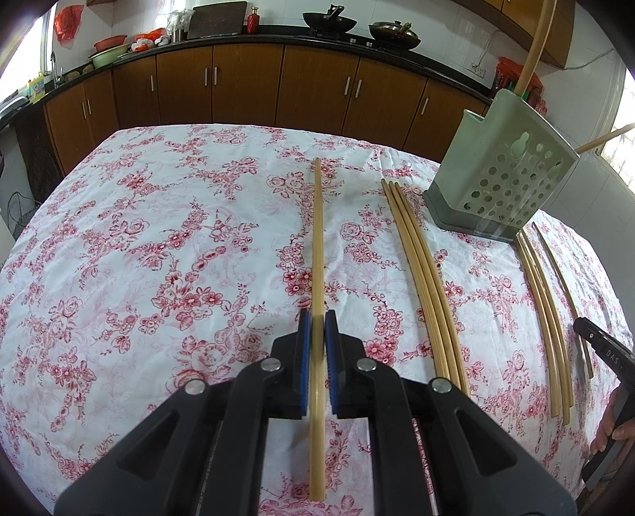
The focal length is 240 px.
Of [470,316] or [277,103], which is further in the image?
[277,103]

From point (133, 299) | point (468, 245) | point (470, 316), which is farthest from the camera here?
point (468, 245)

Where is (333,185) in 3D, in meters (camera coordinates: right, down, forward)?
(0.015, -0.065, 0.209)

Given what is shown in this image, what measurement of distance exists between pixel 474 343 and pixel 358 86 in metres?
1.25

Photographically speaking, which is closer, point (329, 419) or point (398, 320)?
point (329, 419)

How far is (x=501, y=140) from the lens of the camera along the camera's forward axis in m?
0.12

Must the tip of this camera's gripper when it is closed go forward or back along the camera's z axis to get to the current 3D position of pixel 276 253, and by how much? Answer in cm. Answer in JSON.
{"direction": "forward", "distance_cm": 2.1}

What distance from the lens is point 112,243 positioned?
131mm

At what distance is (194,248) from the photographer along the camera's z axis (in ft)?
0.47

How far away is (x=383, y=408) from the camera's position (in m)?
0.06

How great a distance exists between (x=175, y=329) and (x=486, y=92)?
2.23 m

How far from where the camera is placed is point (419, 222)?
19.9 cm

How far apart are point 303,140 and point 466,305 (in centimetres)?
23.7

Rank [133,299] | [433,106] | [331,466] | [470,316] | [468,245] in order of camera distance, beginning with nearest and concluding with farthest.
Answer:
1. [331,466]
2. [133,299]
3. [470,316]
4. [468,245]
5. [433,106]

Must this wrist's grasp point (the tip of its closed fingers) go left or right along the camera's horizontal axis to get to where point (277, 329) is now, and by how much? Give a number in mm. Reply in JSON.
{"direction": "left", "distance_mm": 20}

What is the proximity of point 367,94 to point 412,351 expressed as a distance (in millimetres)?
1271

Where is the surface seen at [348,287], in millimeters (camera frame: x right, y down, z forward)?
(19, 17, 145)

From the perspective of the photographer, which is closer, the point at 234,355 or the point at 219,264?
the point at 234,355

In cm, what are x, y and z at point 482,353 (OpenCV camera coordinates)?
(11.2, 6.4, 12.7)

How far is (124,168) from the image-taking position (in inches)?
7.30

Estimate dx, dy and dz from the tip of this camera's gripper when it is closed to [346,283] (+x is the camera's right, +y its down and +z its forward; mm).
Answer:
(18, -20, 16)

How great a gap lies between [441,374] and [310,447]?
8.1 cm

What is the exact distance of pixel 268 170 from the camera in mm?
209

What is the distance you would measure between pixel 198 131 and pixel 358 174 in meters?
0.20

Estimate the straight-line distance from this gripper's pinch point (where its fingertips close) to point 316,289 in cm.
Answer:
1.9

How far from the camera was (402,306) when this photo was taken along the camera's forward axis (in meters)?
0.14

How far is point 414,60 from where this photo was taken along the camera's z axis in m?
1.16
